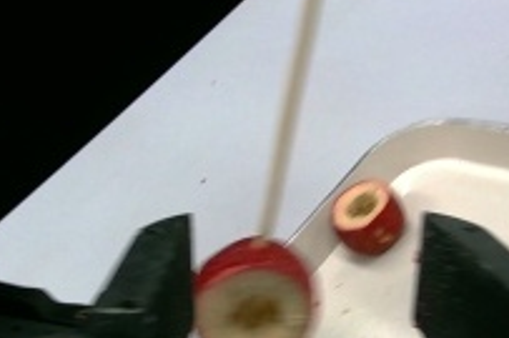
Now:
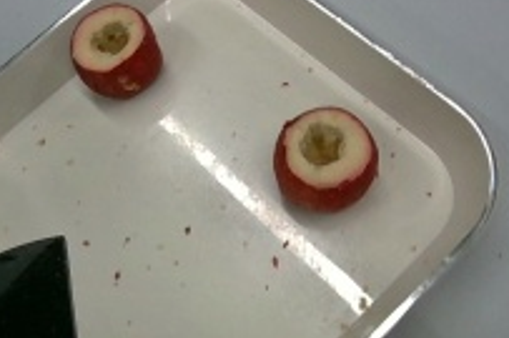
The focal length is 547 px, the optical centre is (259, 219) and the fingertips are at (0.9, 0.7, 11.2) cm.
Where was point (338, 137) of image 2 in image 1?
out of view
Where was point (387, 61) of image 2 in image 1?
out of view
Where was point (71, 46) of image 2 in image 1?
[332, 218]
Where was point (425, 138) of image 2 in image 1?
out of view
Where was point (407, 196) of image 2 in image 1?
out of view
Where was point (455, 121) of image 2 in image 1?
out of view
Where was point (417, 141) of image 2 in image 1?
out of view
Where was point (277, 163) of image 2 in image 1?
out of view
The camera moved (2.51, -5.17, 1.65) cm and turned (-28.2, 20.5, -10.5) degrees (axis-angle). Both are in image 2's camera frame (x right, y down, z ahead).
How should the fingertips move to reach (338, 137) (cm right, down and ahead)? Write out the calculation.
Same point in image 1: out of view, so can't triangulate
Depth: about 16.1 cm
Right of the camera = (x - centre x) * depth / focal length = (338 - 259) * 16.1 / 547 = 2.3 cm
Down from the camera = (y - centre y) * depth / focal length = (137 - 219) * 16.1 / 547 = -2.4 cm
From the fingertips = (right, down, depth) - fingertips = (2.3, -2.4, 16.1) - (0.9, 0.7, 11.2) = (1.4, -3.1, 4.9) cm
Between the fingers? no
